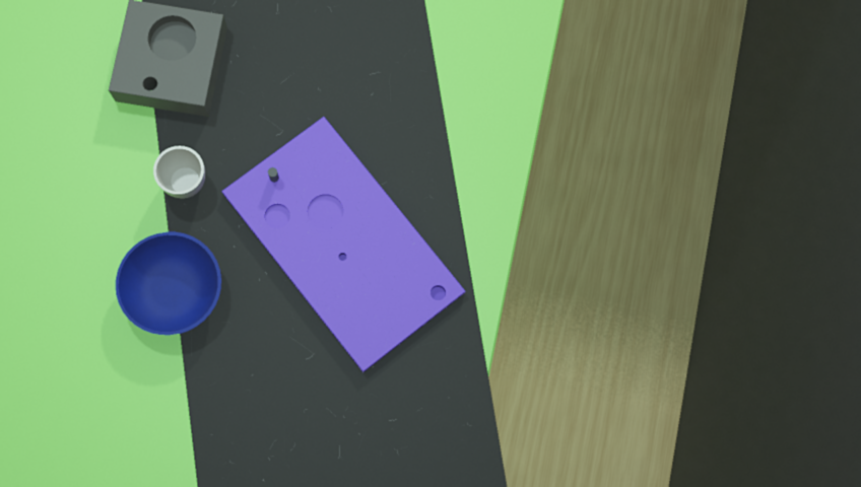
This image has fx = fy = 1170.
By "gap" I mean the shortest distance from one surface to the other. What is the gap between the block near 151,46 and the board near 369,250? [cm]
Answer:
Around 7 centimetres
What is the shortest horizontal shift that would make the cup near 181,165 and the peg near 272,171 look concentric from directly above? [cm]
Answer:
Around 9 centimetres
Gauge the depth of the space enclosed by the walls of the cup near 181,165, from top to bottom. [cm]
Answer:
Around 4 centimetres
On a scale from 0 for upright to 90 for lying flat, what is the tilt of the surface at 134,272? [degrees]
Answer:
Around 40 deg
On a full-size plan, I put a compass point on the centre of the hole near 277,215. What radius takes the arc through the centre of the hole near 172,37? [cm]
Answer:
Around 20 centimetres
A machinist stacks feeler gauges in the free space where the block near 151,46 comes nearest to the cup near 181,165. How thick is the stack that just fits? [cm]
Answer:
Around 5 centimetres
